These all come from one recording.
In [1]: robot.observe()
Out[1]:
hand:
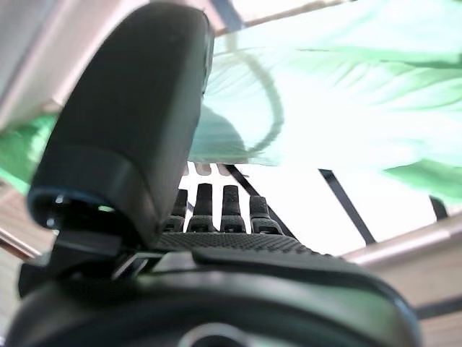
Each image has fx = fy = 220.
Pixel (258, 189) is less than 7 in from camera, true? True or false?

False

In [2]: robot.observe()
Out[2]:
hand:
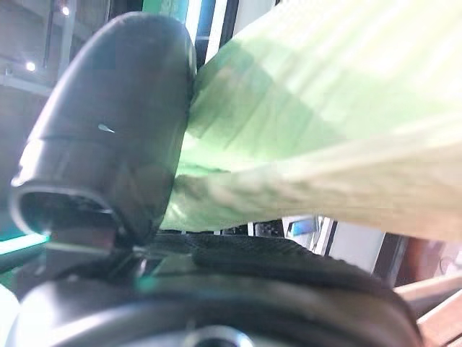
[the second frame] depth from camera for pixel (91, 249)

2.0 in

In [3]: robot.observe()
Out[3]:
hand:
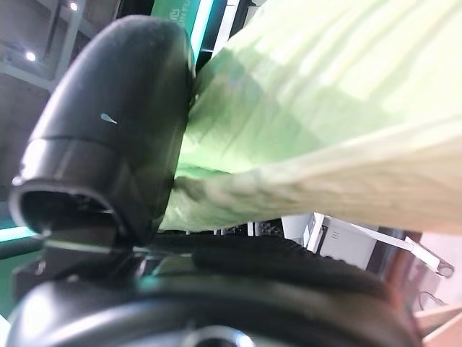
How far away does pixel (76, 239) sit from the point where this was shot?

2.1 in

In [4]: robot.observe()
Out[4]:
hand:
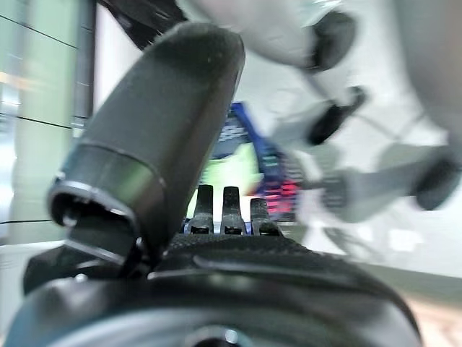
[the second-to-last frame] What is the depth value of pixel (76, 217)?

2.2 in

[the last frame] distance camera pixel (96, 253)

1.9 in

